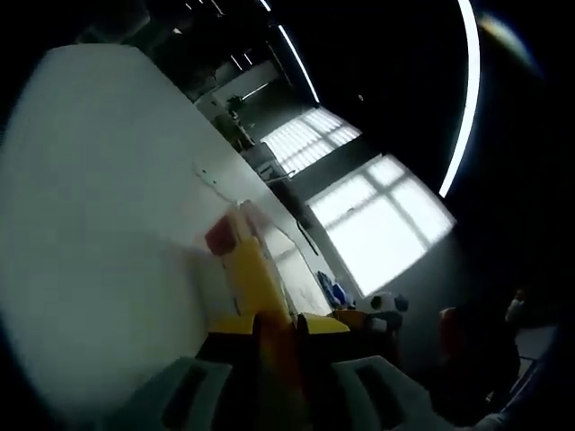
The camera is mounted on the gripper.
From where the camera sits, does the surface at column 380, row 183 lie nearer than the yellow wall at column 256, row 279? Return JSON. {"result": false}
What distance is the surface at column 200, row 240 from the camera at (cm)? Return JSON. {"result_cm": 24.0}
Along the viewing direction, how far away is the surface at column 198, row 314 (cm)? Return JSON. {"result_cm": 15.8}
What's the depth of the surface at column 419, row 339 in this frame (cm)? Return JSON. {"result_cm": 153.0}
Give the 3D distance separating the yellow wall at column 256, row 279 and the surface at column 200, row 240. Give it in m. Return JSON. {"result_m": 0.143}
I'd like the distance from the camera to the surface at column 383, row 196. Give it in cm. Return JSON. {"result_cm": 255.8}
